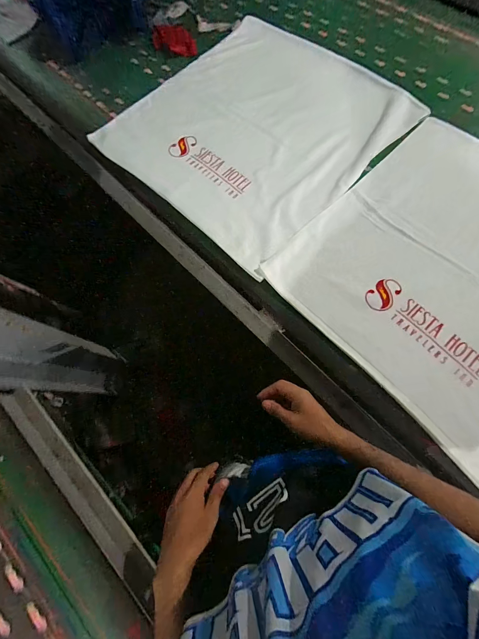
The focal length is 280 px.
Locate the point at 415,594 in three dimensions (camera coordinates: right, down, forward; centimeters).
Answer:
(12.3, 19.2, 19.5)

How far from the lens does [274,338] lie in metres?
0.65

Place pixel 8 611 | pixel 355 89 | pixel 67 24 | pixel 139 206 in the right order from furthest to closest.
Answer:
1. pixel 67 24
2. pixel 355 89
3. pixel 139 206
4. pixel 8 611

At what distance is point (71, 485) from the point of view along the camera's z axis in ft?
1.80

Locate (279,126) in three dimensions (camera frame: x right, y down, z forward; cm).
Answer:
(12.3, -58.6, 84.6)

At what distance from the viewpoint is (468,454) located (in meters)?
0.55

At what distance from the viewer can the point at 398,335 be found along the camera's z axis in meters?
0.61

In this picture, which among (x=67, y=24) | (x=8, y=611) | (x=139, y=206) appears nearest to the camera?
(x=8, y=611)

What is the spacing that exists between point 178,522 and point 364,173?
0.90 m

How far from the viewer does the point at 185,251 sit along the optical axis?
734 millimetres

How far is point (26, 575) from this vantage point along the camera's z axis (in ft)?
1.67

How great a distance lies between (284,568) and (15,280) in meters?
0.76

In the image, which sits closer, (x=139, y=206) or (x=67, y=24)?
(x=139, y=206)

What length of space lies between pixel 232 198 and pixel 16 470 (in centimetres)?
79.8

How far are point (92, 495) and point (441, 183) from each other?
1.06m

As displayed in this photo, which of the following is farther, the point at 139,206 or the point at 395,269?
the point at 139,206

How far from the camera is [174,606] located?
0.36 meters

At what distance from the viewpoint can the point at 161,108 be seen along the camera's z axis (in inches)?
36.91

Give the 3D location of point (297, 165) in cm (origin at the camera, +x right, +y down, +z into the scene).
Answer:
(16.2, -42.9, 78.1)

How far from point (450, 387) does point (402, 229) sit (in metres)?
0.39

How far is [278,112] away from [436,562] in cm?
106.0

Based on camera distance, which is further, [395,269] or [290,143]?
[290,143]

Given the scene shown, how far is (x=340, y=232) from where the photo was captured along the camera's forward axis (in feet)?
2.31
